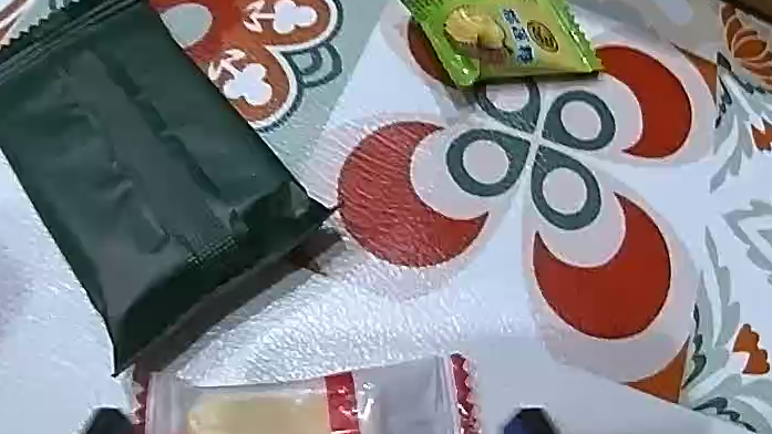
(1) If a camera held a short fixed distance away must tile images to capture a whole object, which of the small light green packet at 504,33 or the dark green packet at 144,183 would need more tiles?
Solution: the dark green packet
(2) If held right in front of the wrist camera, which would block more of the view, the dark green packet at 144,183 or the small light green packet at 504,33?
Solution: the dark green packet
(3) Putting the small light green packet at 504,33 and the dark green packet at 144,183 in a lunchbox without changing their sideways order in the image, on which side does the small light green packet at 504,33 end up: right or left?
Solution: right
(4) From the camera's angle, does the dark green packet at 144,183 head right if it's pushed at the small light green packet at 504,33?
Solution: yes
